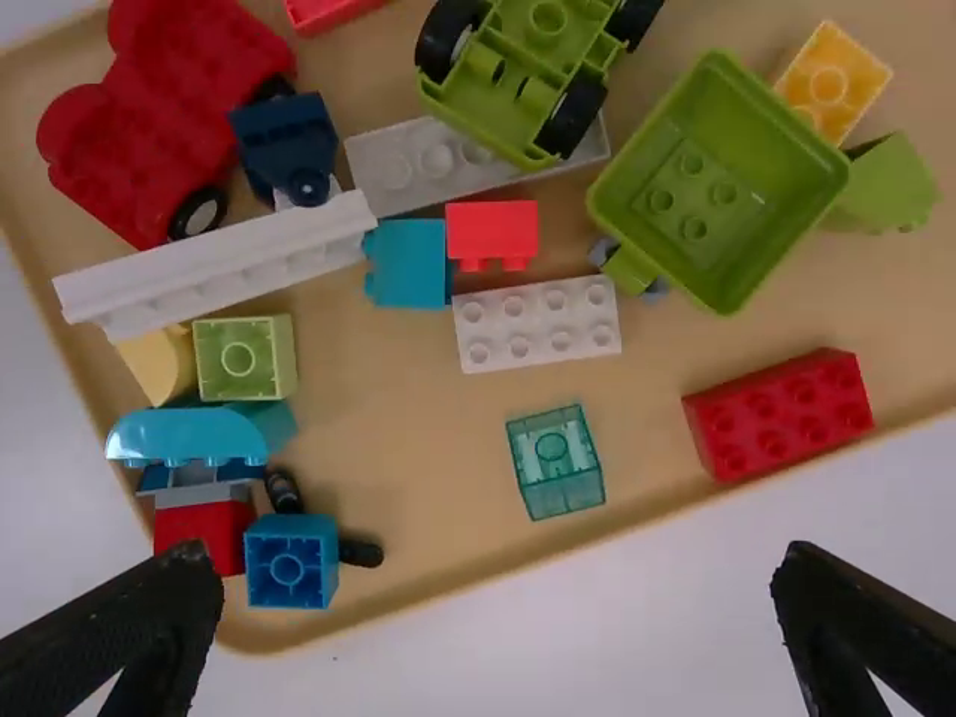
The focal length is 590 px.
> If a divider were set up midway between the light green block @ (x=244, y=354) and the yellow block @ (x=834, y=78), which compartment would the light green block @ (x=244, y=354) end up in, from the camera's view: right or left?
left
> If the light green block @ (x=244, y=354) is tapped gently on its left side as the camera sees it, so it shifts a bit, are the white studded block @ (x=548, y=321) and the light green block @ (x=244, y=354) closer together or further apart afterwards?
closer together
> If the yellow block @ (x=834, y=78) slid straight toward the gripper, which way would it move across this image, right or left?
left
